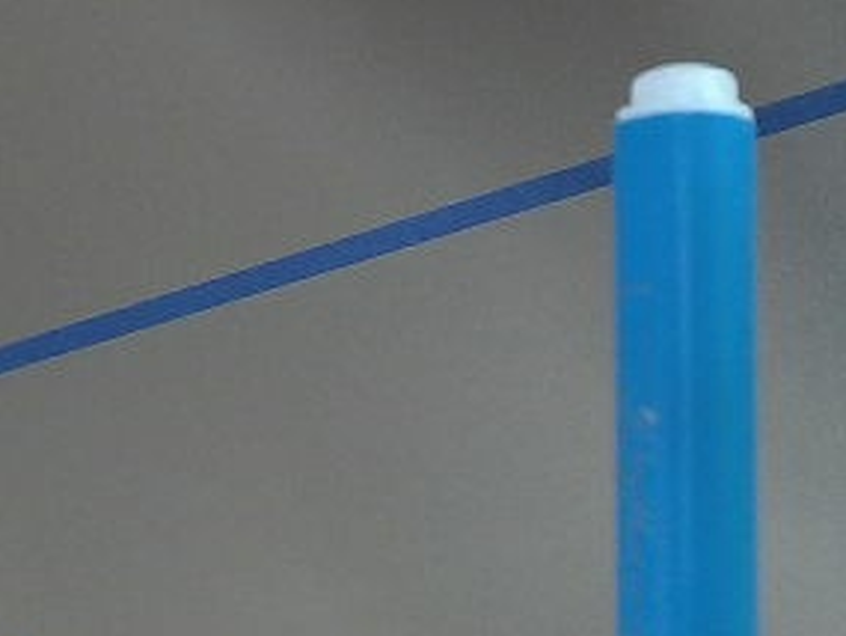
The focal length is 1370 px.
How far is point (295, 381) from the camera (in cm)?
44.8
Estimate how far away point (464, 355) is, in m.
0.442
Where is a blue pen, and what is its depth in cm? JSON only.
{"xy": [681, 144], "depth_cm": 12.6}
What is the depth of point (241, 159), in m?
0.391
